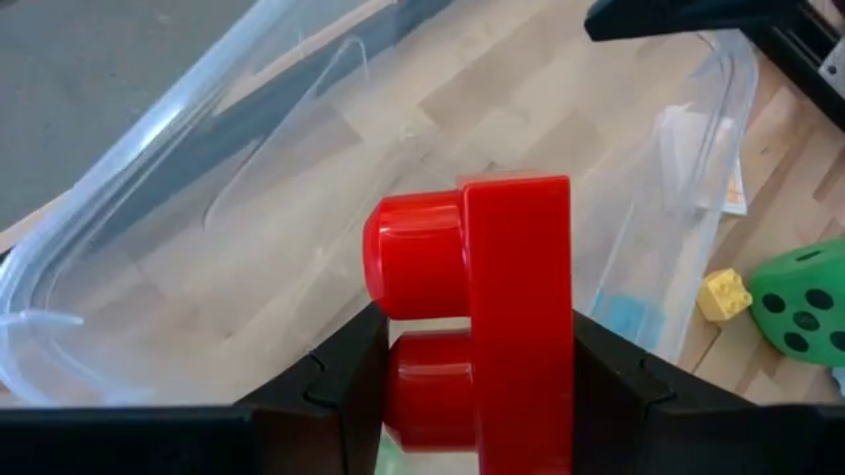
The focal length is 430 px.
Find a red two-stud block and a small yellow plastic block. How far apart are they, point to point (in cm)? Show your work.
Red two-stud block: at (468, 246), depth ≈ 7.7 cm
Small yellow plastic block: at (722, 298), depth ≈ 33.6 cm
Gap across the image ≈ 23.2 cm
Depth gap = 33.6 - 7.7 = 25.9 cm
Total distance = sqrt(gap across the image^2 + depth gap^2) = sqrt(23.2^2 + 25.9^2) = 34.8 cm
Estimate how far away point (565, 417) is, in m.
0.080
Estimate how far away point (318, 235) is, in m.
0.299
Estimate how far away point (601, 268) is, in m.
0.342
